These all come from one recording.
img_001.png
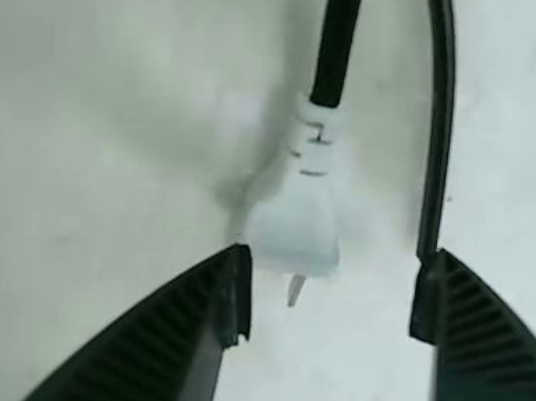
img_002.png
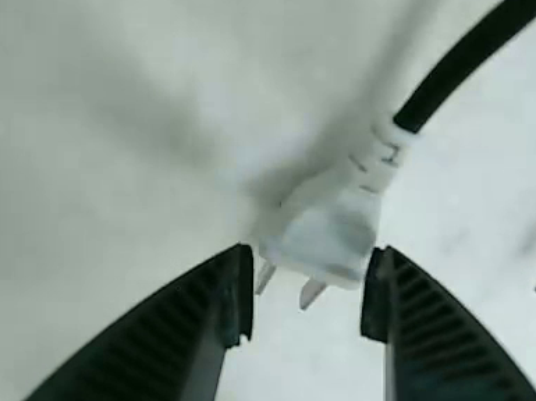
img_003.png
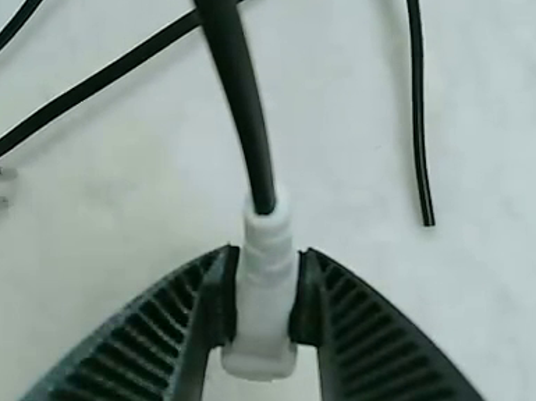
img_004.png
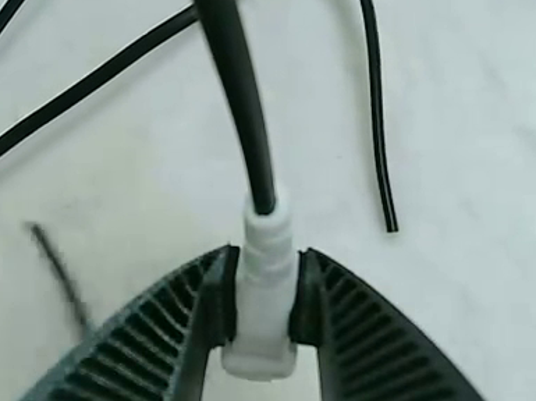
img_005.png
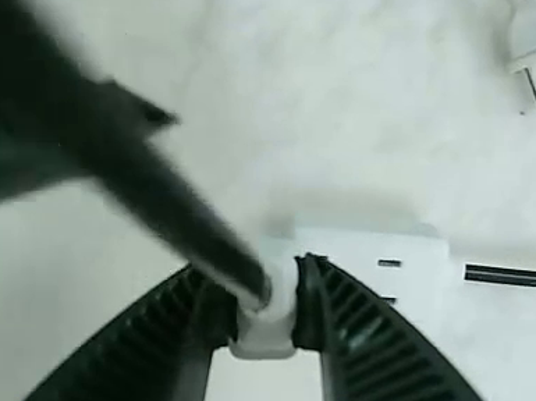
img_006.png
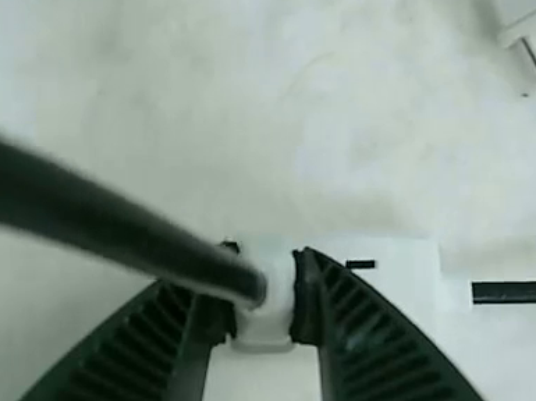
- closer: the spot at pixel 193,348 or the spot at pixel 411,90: the spot at pixel 193,348
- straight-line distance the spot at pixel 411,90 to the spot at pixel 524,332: 7 centimetres
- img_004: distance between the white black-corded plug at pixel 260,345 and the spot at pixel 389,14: 11 centimetres
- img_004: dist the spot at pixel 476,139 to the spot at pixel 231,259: 9 centimetres
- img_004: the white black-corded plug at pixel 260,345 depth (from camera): 13 centimetres
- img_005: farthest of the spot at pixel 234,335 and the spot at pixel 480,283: the spot at pixel 480,283
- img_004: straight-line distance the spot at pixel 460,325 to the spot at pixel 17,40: 18 centimetres
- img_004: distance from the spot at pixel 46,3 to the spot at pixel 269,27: 9 centimetres
